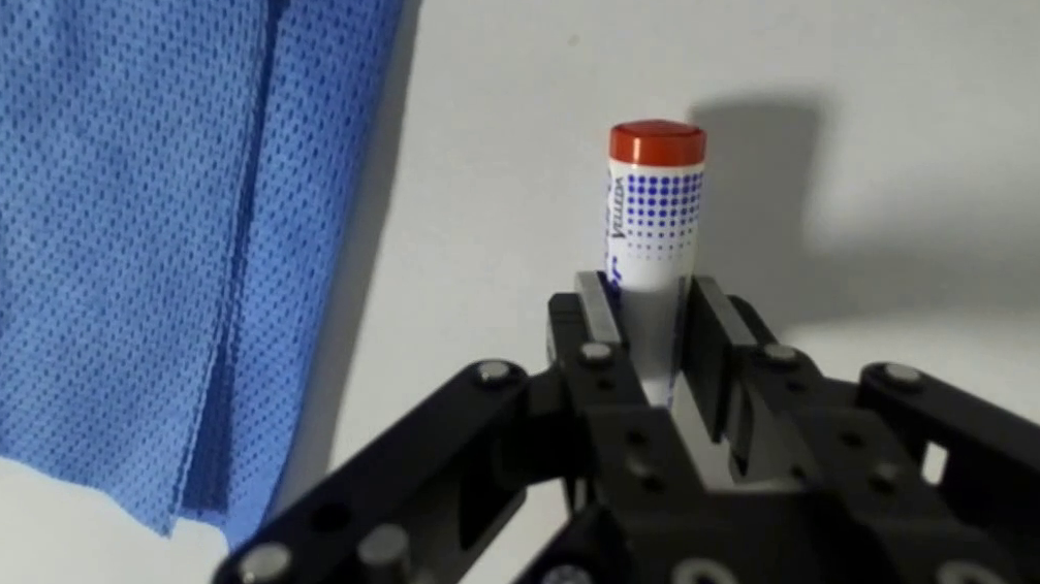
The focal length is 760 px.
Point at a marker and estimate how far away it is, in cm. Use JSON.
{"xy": [657, 147], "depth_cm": 14.9}
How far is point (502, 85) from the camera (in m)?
0.181
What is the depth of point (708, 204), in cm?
18.3
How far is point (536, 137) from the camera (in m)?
0.184
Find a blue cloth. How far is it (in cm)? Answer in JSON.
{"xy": [129, 15], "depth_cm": 18.0}
